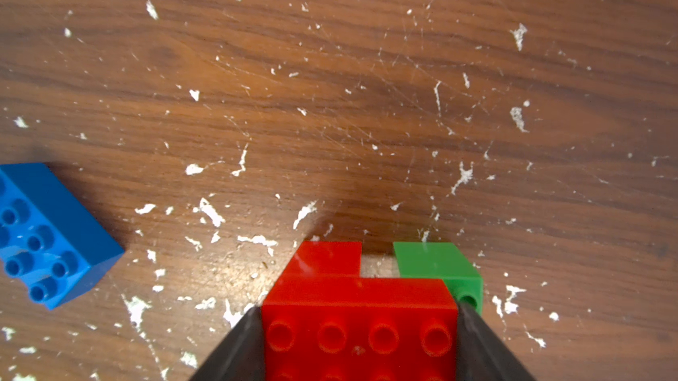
In the wrist camera image, does the green square leg @ (437, 264) need to be moved right or left to be at the red square leg @ (324, 258)? Left.
Does forward motion of 14 mm put the gripper's fingertips on the near side of the point level with the green square leg @ (437, 264)? Yes.
What displacement of the red oblong brick @ (359, 337), in camera-frame left/right, up/down and forward/back, would make it coincide with the red square leg @ (324, 258)? 14 mm left; 12 mm up; 36 mm forward.
